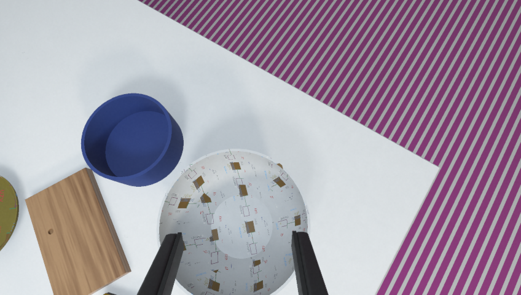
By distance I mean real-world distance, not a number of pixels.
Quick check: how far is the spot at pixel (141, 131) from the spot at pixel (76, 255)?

about 8 inches

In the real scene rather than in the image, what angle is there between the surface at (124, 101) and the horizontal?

about 90°

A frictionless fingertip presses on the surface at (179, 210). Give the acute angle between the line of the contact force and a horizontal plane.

about 21°

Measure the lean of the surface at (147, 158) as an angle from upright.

about 90°

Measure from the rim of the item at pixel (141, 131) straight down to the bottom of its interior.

about 2 inches

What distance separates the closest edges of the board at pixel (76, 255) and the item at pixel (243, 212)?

about 4 inches

